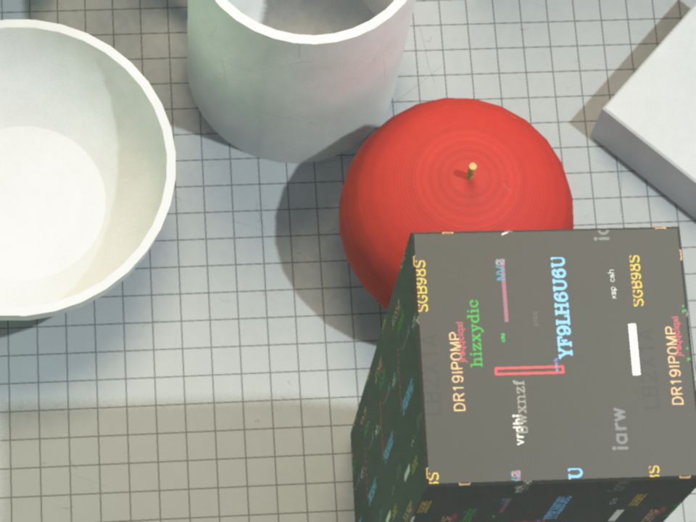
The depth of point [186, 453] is 822 mm.
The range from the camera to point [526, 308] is 617 mm.
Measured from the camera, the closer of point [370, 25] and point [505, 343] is point [505, 343].
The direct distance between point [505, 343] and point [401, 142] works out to 191 mm.
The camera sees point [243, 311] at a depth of 840 mm.
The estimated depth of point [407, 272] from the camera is 632 mm.
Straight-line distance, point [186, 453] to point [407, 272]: 214 mm.
